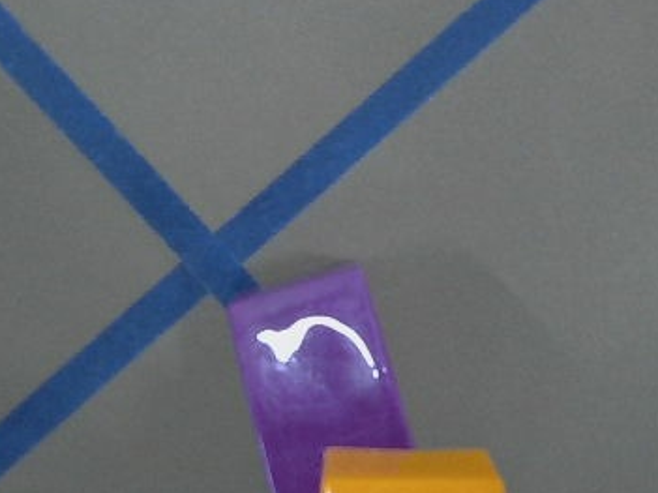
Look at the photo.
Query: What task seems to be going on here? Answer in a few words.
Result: Possibly handling or placing blocks
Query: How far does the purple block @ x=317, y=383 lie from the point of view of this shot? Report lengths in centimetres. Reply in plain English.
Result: 19.1 centimetres, roughly.
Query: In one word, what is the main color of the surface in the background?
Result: Gray
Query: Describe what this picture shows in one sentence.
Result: A shiny purple block and part of an orange object are seen in front of a plain gray surface with two crossing strips of blue tape.
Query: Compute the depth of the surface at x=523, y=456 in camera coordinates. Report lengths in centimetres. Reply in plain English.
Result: Estimated at 21.2 centimetres.
